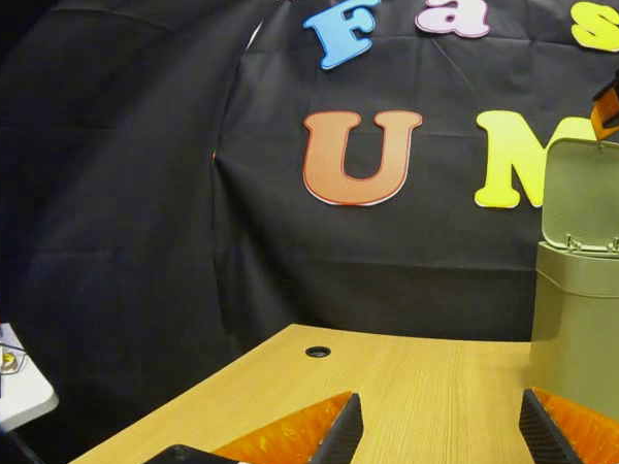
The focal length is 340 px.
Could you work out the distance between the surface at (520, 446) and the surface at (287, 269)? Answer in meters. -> About 0.726 m
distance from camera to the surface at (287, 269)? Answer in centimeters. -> About 89.7 cm
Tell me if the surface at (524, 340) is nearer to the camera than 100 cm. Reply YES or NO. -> YES
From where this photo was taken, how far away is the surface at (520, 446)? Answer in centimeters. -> About 26.1 cm
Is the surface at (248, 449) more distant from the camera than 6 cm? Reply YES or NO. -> YES
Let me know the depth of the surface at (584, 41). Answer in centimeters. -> About 60.2 cm
